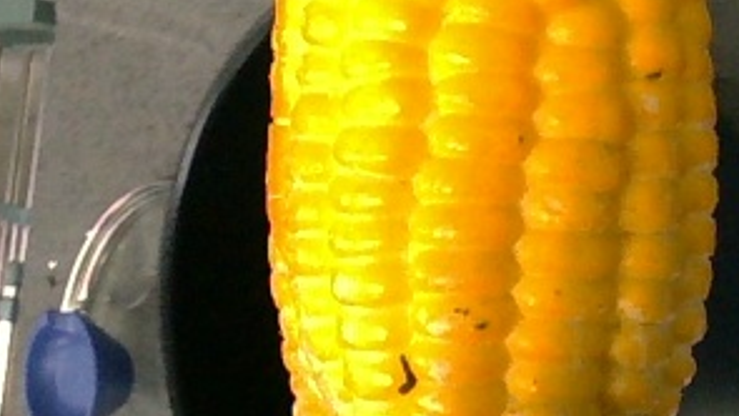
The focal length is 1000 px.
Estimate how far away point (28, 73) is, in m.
0.568
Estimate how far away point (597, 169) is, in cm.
8.3
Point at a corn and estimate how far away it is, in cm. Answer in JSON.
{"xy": [492, 146], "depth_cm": 8.2}
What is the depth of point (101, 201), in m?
0.495
